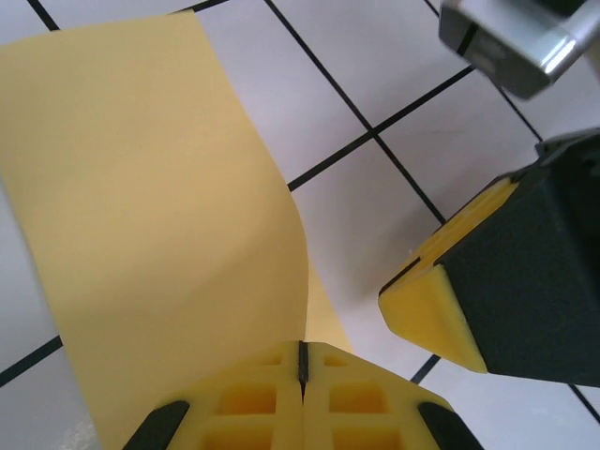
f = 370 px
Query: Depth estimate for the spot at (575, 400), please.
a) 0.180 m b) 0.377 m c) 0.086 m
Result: a)
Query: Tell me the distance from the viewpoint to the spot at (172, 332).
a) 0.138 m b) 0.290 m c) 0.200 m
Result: a)
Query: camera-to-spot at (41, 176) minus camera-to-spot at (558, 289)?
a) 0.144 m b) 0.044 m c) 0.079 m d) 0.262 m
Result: b)
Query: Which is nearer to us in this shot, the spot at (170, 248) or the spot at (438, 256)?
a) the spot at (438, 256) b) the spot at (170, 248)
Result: a)
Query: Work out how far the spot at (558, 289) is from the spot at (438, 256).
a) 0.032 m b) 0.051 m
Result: a)
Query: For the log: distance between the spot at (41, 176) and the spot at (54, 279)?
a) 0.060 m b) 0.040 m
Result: b)
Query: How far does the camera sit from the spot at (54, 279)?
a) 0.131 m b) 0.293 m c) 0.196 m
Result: a)
